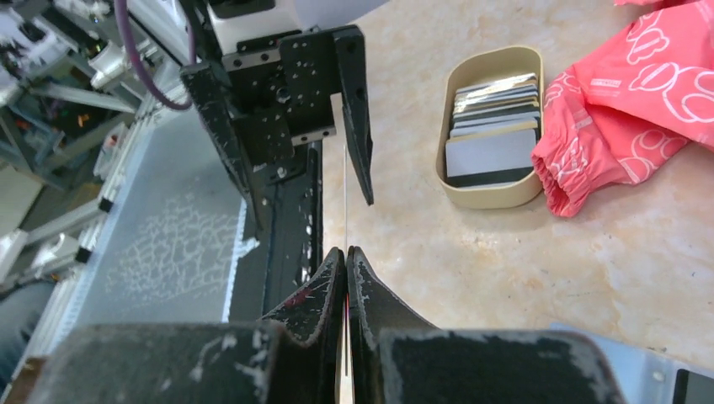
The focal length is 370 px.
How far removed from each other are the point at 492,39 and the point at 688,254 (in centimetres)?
34.9

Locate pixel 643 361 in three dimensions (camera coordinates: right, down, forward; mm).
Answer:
(192, 105, 241)

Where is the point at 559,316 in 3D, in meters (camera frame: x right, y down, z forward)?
(0.159, 0.088, 0.284)

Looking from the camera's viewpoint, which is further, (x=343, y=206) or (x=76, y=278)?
(x=76, y=278)

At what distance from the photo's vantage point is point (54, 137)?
3158 millimetres

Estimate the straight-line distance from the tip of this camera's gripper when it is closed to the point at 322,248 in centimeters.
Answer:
29.4

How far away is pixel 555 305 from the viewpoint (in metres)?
0.289

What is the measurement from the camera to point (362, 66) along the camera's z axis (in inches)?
10.38

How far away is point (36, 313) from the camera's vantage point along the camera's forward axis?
0.683 meters

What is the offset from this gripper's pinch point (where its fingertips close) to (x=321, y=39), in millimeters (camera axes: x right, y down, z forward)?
(-22, -137, 108)

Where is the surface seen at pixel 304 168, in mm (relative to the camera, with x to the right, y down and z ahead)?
(-77, -52, 529)

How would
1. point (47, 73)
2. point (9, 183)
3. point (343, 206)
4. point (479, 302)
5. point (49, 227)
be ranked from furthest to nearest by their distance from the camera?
point (9, 183), point (47, 73), point (49, 227), point (343, 206), point (479, 302)

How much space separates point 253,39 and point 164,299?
42.1 cm

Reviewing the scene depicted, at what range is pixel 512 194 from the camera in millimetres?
325

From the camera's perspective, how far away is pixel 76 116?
3.041 metres

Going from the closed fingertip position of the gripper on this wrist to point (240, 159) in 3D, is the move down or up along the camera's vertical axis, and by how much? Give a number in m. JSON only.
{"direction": "up", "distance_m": 0.053}

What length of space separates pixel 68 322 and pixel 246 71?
614 mm

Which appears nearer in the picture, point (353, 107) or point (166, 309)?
point (353, 107)

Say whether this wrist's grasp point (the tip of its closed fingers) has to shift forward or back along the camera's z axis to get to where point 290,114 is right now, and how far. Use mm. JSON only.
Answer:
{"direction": "forward", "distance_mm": 147}

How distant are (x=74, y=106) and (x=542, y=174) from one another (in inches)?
147.34

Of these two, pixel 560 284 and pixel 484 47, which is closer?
pixel 560 284

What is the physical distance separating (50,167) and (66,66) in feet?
4.043

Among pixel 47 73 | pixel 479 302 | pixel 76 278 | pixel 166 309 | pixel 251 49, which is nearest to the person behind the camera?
pixel 251 49

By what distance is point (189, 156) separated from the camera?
72.2cm

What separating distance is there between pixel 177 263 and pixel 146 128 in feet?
1.763

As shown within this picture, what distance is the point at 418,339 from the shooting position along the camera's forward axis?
3.3cm

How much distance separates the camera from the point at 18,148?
3.064 m
